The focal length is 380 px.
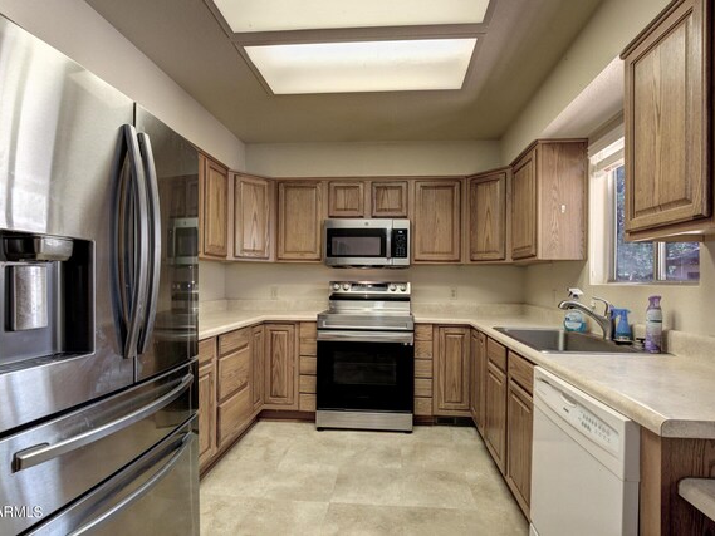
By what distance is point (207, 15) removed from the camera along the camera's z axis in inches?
71.8

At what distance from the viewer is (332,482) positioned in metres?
2.18

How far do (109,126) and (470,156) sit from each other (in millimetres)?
3209

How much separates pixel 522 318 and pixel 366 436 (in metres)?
1.62

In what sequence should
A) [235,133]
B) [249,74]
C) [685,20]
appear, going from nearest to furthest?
[685,20] → [249,74] → [235,133]

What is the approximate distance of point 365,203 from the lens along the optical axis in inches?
133

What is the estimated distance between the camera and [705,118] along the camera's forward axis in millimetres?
1074

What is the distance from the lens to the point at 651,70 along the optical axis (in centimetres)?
133

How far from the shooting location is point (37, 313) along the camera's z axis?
827 millimetres

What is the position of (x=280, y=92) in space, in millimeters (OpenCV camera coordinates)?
(-533, -1227, 2619)

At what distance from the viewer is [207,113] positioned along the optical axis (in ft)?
9.79

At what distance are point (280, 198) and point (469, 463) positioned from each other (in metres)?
2.59

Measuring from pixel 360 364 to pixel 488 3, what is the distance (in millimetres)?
2422

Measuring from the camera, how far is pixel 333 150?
3.70 m

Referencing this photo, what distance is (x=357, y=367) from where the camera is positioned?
9.78 ft

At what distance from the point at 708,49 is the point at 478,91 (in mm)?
1636

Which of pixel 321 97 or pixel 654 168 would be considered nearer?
pixel 654 168

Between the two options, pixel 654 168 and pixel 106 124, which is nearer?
pixel 106 124

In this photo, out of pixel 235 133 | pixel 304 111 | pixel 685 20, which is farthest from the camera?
pixel 235 133

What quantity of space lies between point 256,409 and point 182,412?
5.58ft

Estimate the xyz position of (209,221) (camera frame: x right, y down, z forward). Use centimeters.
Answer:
(-108, -34, 273)

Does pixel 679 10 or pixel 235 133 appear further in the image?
pixel 235 133

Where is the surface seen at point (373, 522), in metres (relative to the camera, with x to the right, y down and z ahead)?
(0.08, 1.25, 1.85)
